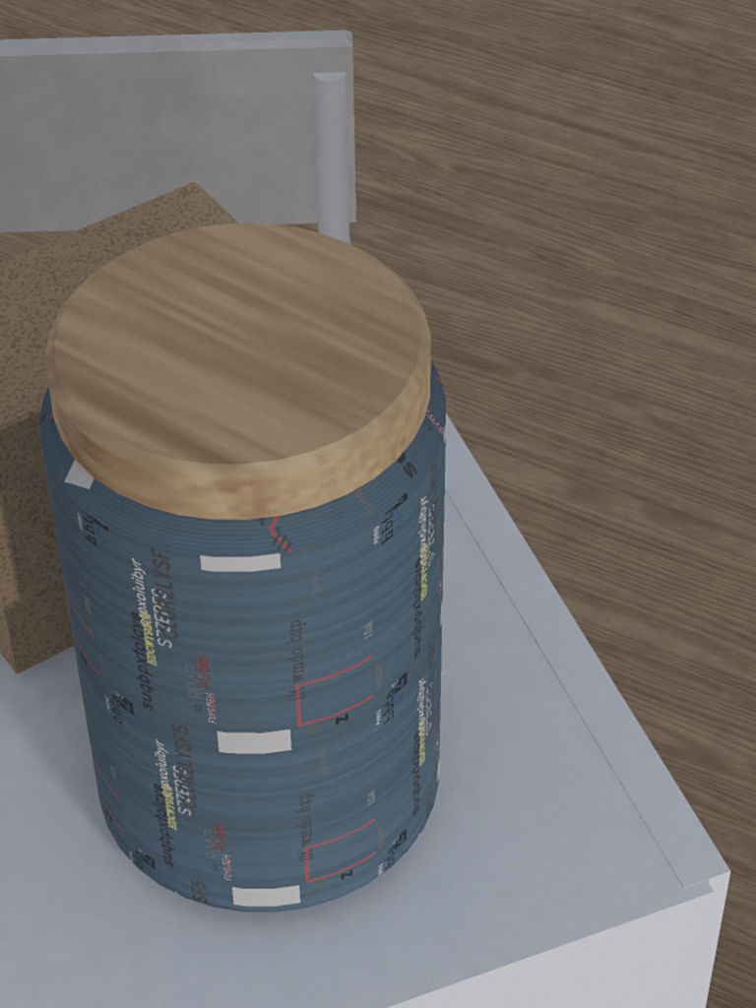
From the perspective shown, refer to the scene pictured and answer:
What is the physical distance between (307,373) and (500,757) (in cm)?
15.5

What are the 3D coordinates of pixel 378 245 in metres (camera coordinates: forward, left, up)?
(2.967, -0.001, 0.354)

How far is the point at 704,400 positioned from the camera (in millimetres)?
2743

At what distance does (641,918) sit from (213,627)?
0.468ft

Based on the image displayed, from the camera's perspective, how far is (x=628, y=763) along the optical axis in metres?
0.543

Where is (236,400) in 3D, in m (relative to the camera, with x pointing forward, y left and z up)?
(0.422, 0.028, 0.020)

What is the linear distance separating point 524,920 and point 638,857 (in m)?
0.034

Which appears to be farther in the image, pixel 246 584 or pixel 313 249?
pixel 313 249

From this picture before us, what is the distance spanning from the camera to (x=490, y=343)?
9.261 ft

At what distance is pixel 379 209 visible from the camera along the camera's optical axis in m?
3.024

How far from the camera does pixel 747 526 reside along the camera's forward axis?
258.6 cm

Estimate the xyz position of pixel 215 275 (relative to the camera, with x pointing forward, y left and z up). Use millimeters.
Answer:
(449, 34, 47)

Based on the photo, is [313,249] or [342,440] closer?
[342,440]

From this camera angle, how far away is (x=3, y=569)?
0.538m

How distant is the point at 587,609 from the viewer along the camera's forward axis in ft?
8.184

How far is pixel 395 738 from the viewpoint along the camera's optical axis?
1.583ft

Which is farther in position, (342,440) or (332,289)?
(332,289)

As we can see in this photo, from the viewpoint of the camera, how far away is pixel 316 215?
1.930 metres

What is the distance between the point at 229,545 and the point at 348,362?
0.044 m

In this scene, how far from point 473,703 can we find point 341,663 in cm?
11.3

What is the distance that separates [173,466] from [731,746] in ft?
6.580
